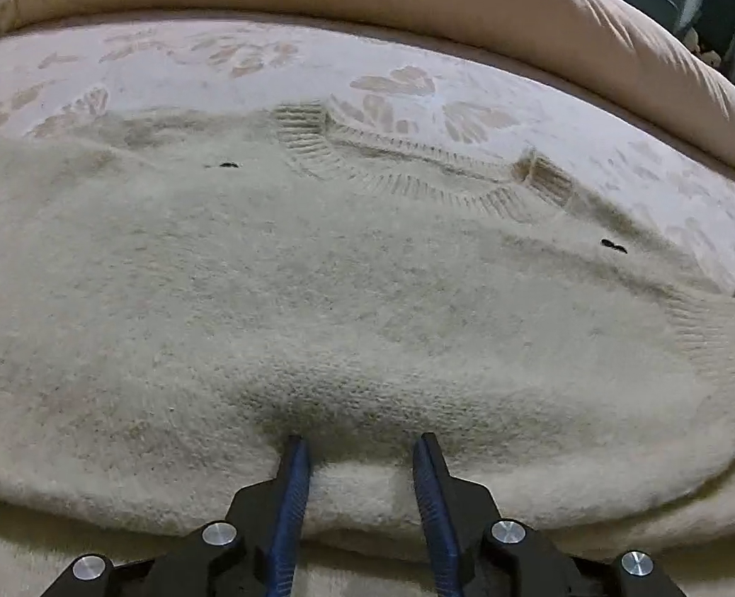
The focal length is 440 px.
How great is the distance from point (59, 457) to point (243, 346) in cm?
6.5

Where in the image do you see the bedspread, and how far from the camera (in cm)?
(229,56), 36.2 cm

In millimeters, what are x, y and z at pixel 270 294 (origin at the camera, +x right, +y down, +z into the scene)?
(-32, -2, 139)

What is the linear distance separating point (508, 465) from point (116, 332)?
125mm

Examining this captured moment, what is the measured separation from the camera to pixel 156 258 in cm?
14.1

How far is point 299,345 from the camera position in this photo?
12.6 centimetres

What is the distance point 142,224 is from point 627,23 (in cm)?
69.1

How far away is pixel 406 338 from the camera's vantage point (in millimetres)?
137

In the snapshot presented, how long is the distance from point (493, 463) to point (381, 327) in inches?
2.15

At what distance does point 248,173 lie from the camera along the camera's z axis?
0.191 m

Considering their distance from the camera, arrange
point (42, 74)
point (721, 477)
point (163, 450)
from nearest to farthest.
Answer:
point (163, 450) < point (721, 477) < point (42, 74)

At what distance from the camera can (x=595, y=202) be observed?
0.753ft

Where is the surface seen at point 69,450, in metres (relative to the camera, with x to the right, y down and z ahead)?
(-0.082, 0.040, 0.093)

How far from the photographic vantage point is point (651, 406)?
140mm

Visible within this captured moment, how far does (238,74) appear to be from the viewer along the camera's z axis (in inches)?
13.16

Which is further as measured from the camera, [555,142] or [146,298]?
[555,142]

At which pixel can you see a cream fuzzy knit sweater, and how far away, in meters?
(243, 307), 0.133 meters

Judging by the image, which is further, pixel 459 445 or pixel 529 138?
pixel 529 138

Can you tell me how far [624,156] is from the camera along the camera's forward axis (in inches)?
16.02
